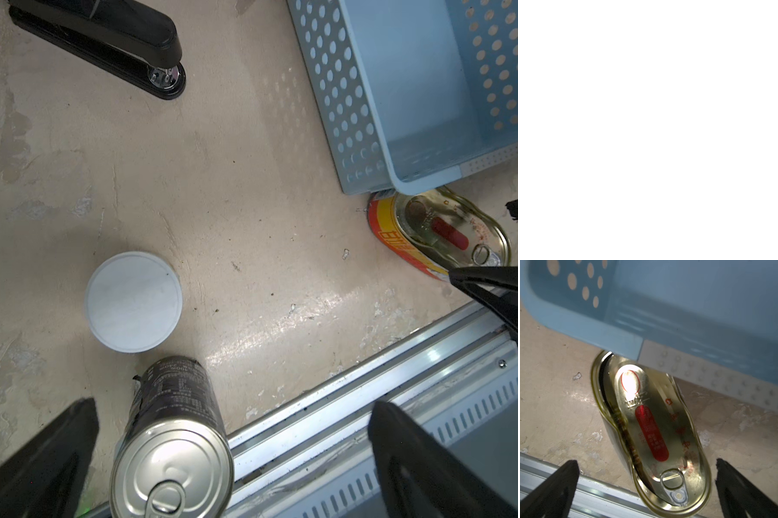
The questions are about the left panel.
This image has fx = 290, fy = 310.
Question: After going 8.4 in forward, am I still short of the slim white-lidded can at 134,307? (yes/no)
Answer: no

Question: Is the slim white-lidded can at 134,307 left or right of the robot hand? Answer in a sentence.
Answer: The slim white-lidded can at 134,307 lies to the gripper's left.

